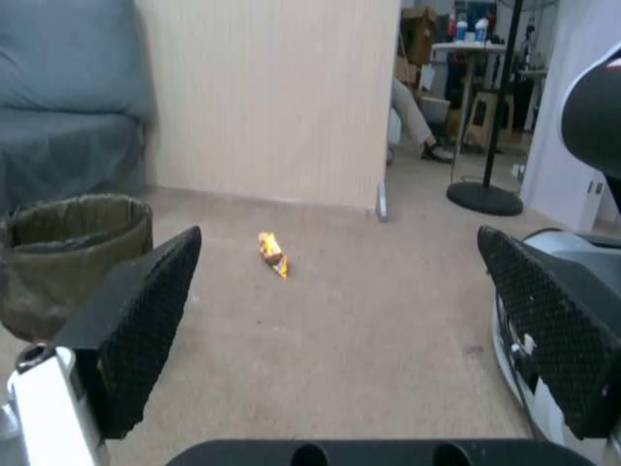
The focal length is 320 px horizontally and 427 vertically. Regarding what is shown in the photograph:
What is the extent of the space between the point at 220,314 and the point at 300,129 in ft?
3.023

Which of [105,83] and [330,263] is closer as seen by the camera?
[330,263]

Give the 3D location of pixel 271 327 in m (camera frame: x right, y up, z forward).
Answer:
(-0.103, -0.183, 0.836)

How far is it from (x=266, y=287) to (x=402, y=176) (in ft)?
5.110

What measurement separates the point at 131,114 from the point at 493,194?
79.17 inches

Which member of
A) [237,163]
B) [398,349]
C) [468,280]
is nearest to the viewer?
[398,349]

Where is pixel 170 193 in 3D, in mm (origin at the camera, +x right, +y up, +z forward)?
(-726, 163, 1642)

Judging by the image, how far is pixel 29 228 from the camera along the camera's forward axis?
61.0cm

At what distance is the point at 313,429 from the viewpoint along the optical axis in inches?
23.87

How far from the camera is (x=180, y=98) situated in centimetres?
159.0

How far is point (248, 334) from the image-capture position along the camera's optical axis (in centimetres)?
80.7

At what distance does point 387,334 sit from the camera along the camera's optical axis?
848mm

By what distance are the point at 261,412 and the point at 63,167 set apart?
1.012m

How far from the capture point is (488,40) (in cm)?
273.3

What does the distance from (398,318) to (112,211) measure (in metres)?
0.755

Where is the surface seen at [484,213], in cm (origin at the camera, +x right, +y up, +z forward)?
(95.4, 8.7, 172.8)

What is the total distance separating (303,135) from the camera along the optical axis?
1.586m

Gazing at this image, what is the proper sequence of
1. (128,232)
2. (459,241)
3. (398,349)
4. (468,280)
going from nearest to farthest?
(128,232) → (398,349) → (468,280) → (459,241)

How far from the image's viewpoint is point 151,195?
160.4 centimetres

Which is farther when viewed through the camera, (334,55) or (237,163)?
(237,163)

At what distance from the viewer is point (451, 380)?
0.724 meters

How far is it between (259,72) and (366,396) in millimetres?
1235

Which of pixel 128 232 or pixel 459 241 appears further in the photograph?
pixel 459 241
